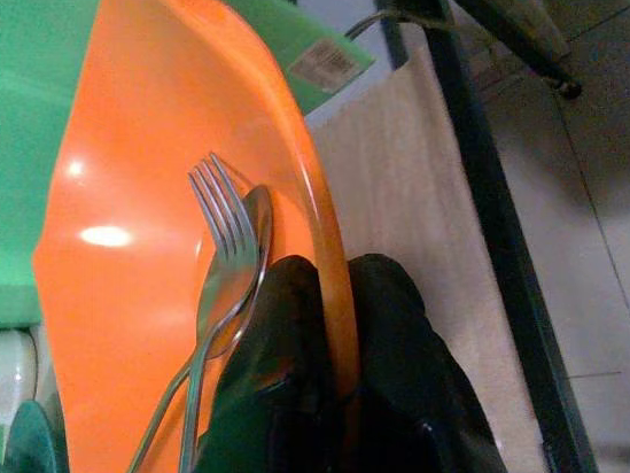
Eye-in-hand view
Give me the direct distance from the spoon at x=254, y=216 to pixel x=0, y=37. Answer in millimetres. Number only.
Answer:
110
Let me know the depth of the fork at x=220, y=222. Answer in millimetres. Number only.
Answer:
161
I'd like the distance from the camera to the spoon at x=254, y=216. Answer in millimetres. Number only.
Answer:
152
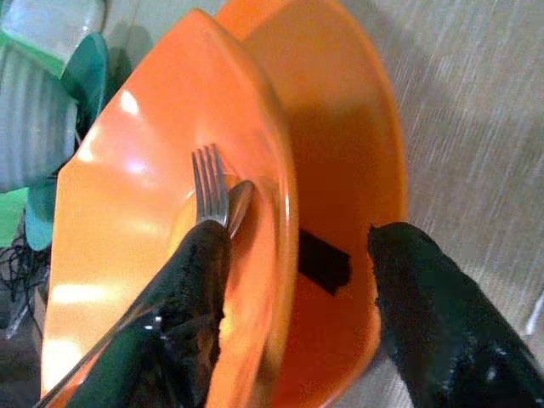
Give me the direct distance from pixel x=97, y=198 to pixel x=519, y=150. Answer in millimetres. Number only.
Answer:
214
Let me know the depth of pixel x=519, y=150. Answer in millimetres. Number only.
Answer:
102
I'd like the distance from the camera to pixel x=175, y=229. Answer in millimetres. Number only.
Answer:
208
